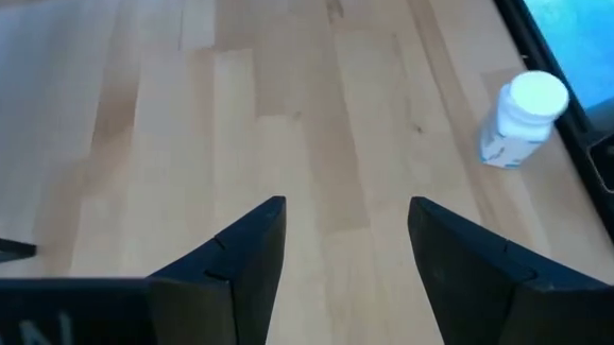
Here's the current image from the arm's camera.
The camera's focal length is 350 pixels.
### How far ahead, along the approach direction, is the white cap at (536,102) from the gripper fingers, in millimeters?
The white cap at (536,102): 149 millimeters.

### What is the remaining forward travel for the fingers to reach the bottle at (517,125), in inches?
6.1 inches ahead.

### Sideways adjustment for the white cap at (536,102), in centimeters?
For the white cap at (536,102): 14.9 centimeters right.

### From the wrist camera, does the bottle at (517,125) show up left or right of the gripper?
I'm going with right.

